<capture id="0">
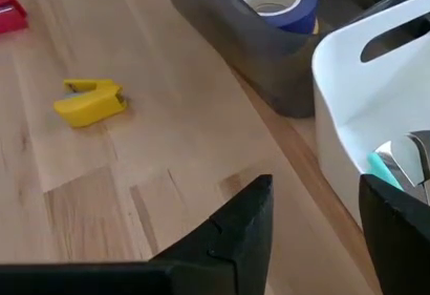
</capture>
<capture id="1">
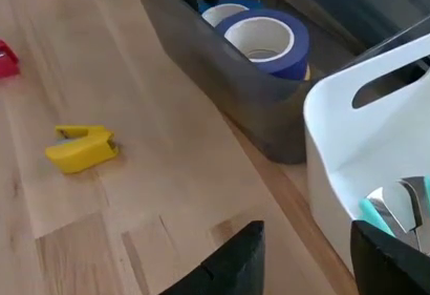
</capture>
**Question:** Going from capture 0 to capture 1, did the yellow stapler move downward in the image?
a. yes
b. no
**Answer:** a

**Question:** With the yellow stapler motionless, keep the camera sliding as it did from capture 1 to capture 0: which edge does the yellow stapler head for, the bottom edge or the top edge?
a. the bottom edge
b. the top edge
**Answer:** b

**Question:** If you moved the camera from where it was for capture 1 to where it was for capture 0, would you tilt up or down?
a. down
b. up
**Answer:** a

